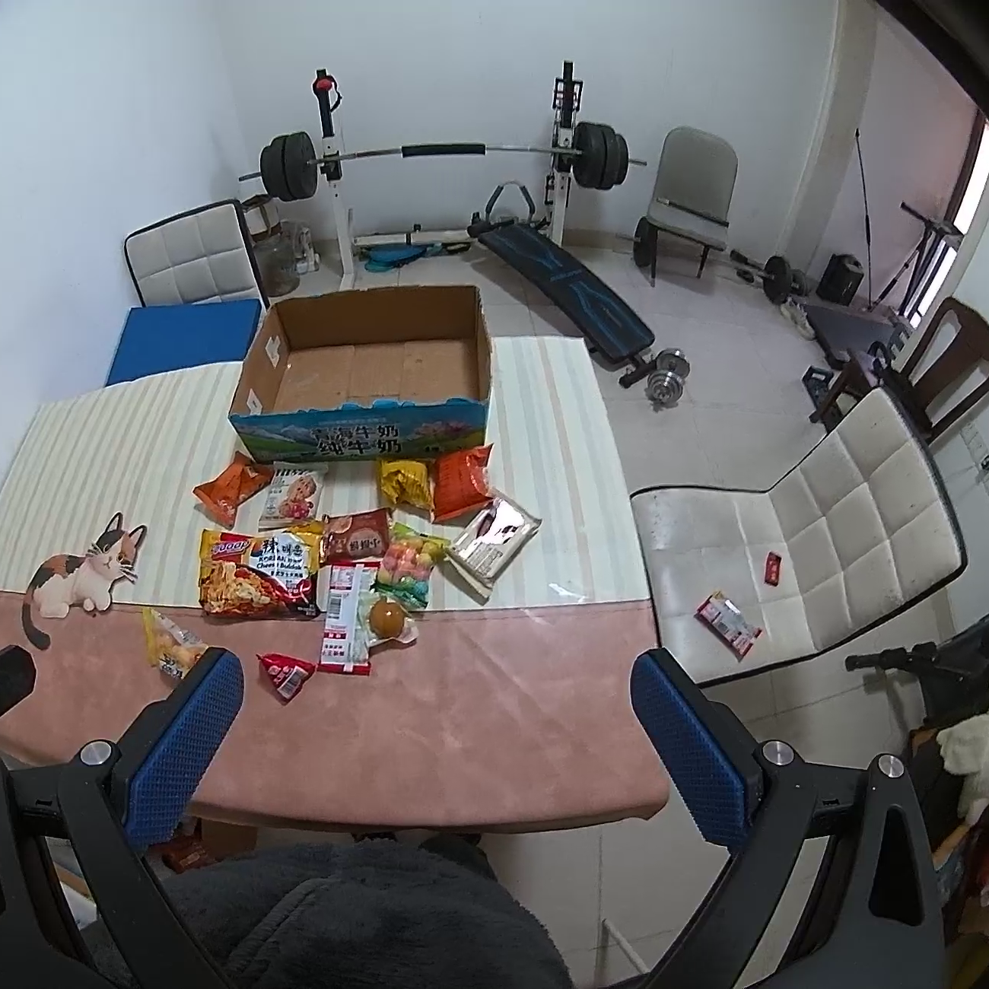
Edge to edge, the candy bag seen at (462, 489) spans seven centimetres.
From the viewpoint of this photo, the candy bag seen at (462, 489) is sixty centimetres away.
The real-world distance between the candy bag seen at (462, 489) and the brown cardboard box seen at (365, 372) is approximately twenty-seven centimetres.
